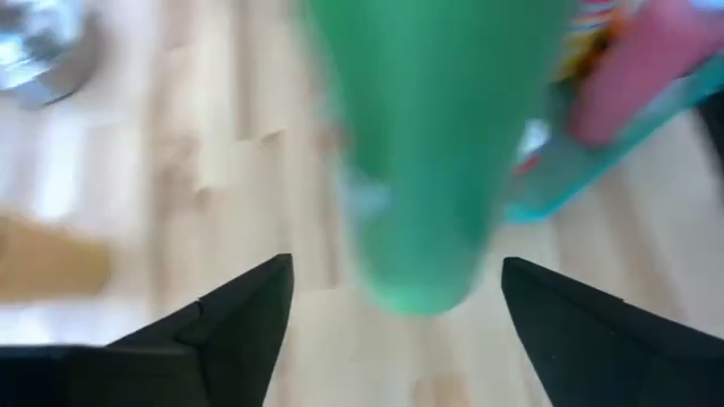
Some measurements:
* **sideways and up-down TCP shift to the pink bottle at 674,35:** 6.1 inches right and 3.0 inches up
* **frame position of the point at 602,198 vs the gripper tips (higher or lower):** higher
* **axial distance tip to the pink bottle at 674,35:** 4.6 inches
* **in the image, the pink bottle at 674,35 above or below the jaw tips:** above
